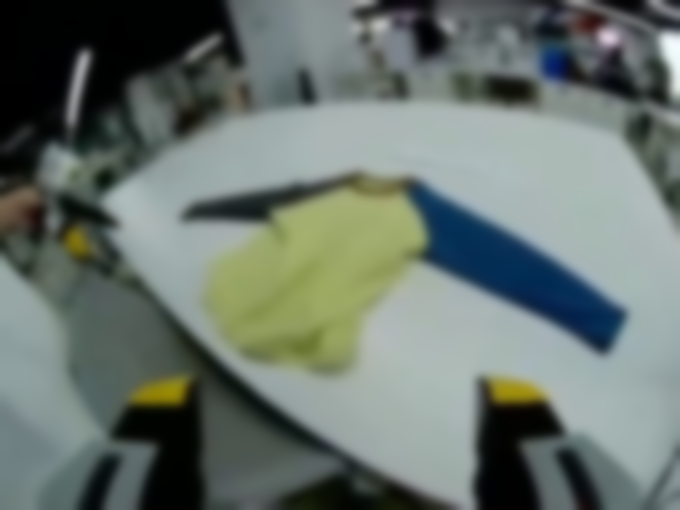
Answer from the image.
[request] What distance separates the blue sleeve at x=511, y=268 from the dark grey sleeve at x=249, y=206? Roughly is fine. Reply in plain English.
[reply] That's roughly 54 centimetres.
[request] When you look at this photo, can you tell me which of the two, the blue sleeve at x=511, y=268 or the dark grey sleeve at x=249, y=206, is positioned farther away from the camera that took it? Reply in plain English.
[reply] It would be the dark grey sleeve.
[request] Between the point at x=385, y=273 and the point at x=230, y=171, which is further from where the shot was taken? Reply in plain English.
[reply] The point at x=230, y=171, by depth.
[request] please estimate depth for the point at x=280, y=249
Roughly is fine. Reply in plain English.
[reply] It's about 47 centimetres away.
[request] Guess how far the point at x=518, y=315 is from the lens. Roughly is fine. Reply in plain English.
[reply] Close to 29 centimetres.
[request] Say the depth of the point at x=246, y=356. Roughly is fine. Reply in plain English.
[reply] Estimated at 34 centimetres.
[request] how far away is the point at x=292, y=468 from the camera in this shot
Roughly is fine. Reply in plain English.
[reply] Somewhere near 22 centimetres.
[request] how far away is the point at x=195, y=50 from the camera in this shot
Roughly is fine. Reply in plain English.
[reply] I'd estimate 398 centimetres.
